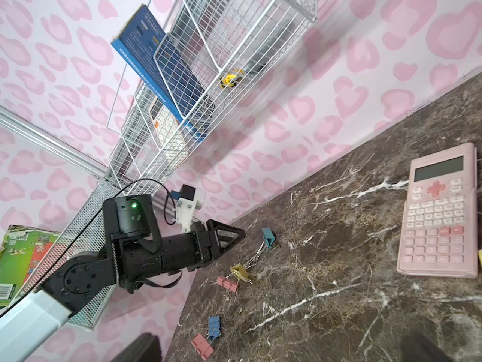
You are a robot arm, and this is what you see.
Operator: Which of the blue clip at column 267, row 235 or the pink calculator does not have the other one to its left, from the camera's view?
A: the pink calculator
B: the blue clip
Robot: B
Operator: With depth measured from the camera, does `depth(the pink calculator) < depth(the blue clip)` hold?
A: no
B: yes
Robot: B
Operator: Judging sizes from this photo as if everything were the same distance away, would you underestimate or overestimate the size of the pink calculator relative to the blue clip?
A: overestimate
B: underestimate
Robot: A
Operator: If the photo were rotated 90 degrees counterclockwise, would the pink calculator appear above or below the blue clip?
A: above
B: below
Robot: A
